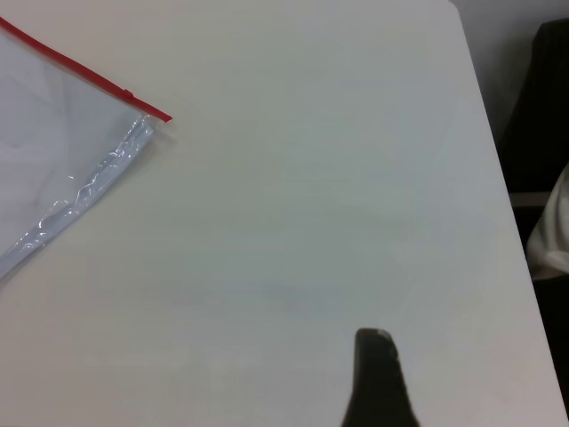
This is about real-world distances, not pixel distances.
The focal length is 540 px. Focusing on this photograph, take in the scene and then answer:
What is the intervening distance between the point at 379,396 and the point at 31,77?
615 mm

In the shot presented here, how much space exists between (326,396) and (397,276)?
133mm

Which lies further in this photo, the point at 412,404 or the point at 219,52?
the point at 219,52

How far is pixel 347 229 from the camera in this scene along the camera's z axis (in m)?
0.53

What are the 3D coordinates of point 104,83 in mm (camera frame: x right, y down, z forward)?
(-195, -150, 607)

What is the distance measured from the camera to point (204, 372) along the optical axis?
0.45m

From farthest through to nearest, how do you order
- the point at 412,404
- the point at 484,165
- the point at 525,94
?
the point at 525,94 → the point at 484,165 → the point at 412,404

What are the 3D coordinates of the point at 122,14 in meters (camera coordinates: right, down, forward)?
(-0.193, -0.250, 0.670)

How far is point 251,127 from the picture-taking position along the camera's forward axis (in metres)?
0.59

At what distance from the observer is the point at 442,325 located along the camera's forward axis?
1.603 ft

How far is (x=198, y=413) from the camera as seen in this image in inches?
17.17

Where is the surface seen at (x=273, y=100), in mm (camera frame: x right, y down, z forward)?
(-7, -133, 613)

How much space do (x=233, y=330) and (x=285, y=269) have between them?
0.08m

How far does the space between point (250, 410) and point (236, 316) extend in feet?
0.27

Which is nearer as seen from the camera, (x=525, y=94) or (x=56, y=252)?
(x=56, y=252)

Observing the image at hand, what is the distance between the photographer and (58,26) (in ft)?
2.14

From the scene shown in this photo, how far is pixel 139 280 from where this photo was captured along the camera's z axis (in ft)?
1.61

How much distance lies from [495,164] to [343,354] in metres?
0.28

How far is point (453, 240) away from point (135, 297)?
30.8cm

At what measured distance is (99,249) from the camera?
50.5cm

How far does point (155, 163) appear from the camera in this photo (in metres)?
0.56

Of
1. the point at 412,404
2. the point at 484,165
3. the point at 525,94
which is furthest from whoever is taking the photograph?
the point at 525,94
